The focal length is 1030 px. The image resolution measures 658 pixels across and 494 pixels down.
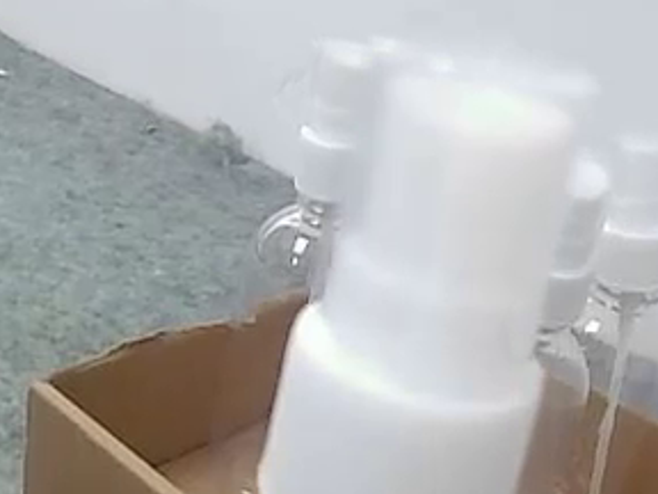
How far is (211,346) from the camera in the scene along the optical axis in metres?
0.334

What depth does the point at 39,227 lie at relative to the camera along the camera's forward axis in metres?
0.482

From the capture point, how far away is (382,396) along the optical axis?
0.294 ft

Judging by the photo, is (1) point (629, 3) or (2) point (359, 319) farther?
(1) point (629, 3)

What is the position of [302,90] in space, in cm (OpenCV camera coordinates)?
(-1.4, -8.6, 58.3)

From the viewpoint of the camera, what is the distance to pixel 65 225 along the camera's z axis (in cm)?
48.9

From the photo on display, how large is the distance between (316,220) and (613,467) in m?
0.128

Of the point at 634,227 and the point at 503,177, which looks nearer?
the point at 503,177

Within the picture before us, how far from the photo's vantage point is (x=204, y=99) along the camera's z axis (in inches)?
24.76

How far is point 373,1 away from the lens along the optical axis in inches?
21.45

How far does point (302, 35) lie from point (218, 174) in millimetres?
89

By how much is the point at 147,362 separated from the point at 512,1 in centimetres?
27.9

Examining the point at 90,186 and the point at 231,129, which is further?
the point at 231,129

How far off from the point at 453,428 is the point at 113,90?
0.612 metres

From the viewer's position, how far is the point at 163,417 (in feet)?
1.082

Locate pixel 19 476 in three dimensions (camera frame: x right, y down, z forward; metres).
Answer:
(-0.098, 0.073, 0.325)

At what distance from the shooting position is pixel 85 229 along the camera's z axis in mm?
489
